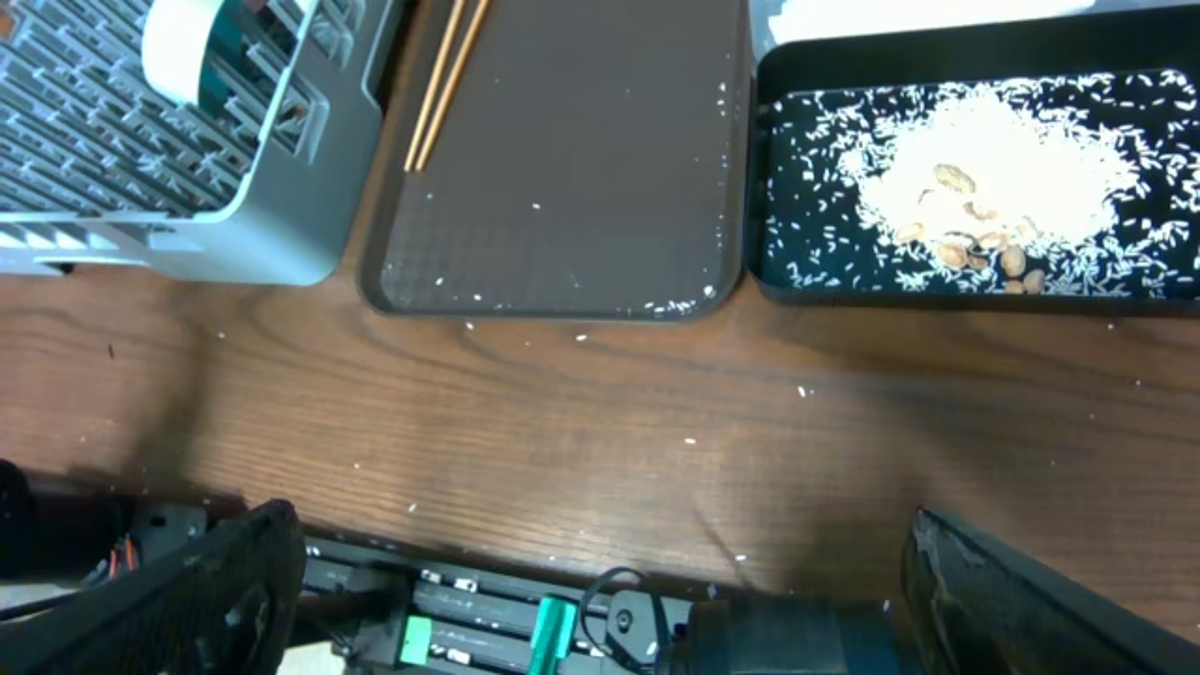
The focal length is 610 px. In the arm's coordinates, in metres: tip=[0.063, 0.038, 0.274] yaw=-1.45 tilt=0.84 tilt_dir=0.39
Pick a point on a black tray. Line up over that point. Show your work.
Black tray: pixel (810, 233)
Going straight down, the gripper lands at: (737, 567)
Gap right in the image ≈ 0.063 m
Gap up in the image ≈ 0.205 m
Image right, in the arm's axes = (cos(yaw), sin(yaw)) = (cos(-1.45), sin(-1.45)) = (0.121, -0.993)
Image up, in the arm's axes = (-sin(yaw), cos(yaw)) = (0.993, 0.121)
Move = gap right * image right + gap up * image up = 0.063 * (0.121, -0.993) + 0.205 * (0.993, 0.121) = (0.211, -0.038) m
New position = tip + move = (0.063, 0.038) + (0.211, -0.038) = (0.274, 0.000) m
Distance to move = sqrt(0.211^2 + (-0.038)^2) = 0.214 m
Already lined up (within 0.02 m)? 0.214 >= 0.02, so no
